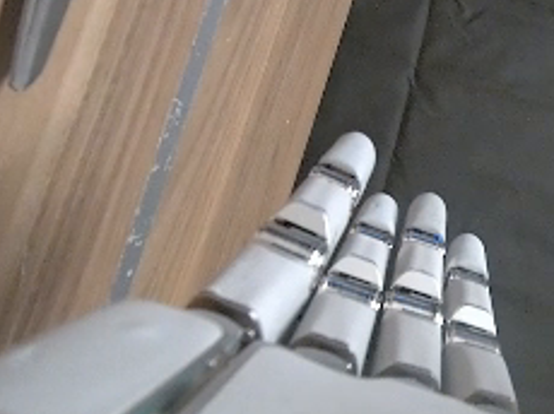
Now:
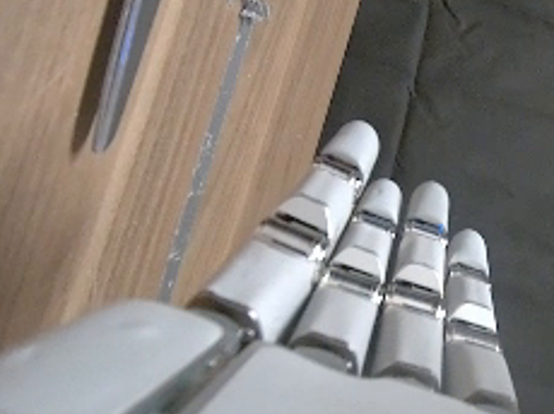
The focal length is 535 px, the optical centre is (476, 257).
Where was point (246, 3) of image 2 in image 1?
out of view
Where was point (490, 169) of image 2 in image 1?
[494, 165]
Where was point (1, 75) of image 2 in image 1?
out of view
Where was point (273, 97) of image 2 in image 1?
[258, 71]
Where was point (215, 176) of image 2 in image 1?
[187, 151]
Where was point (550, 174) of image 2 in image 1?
out of view
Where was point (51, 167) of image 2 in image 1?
out of view
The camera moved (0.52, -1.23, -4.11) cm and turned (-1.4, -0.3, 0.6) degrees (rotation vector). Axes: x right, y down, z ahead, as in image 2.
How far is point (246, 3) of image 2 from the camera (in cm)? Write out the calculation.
Match in image 1: out of view, so can't triangulate
Estimated depth ~ 30.7 cm
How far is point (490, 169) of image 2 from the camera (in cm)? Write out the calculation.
Match in image 1: (494, 165)
Lens distortion: small, but non-square pixels can throw off triangulation
Estimated depth ~ 60.8 cm
